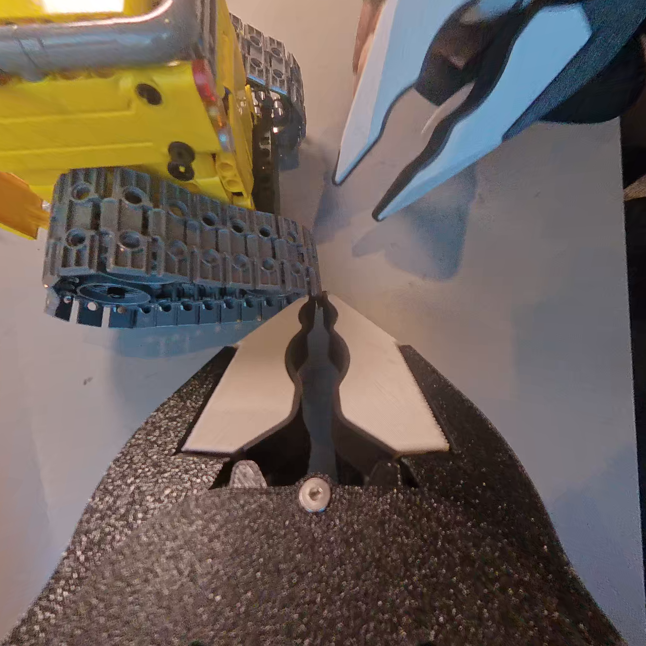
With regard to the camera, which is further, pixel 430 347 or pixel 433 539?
pixel 430 347

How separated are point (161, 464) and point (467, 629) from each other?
2.43 inches

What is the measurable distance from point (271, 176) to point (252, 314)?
0.258 ft

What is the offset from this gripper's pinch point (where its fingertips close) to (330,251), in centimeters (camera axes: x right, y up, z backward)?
(0.5, 3.3, -2.6)

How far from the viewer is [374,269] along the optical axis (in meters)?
0.177

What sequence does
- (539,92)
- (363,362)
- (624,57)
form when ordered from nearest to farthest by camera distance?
(363,362) < (539,92) < (624,57)

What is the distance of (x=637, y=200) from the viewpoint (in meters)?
0.215

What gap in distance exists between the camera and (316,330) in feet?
0.545

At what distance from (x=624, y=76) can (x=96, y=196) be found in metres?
0.345

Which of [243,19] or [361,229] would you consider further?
[243,19]

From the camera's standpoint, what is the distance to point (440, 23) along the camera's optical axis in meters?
0.101

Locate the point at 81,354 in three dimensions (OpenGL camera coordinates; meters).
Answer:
(-0.138, -0.018, -0.155)

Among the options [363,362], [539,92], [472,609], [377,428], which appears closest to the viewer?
[472,609]

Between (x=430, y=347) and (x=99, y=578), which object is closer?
(x=99, y=578)

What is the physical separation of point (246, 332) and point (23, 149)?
109 millimetres

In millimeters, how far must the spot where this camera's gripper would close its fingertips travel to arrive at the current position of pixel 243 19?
251

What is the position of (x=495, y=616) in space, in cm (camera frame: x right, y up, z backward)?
(2.5, -4.2, -3.9)

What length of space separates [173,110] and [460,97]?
0.149 metres

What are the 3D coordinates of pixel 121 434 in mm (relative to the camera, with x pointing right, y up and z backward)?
(-109, -60, -147)

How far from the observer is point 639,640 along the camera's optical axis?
5.35 inches

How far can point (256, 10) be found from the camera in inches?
8.79

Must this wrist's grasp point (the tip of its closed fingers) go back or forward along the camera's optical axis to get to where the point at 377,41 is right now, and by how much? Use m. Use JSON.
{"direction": "back", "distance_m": 0.047}

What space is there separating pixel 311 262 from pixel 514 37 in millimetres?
118

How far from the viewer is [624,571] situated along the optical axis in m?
0.143

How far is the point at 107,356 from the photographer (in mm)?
156

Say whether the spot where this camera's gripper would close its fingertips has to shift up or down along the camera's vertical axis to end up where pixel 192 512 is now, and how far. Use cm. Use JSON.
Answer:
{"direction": "down", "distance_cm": 4.9}

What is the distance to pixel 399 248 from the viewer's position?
18.2cm
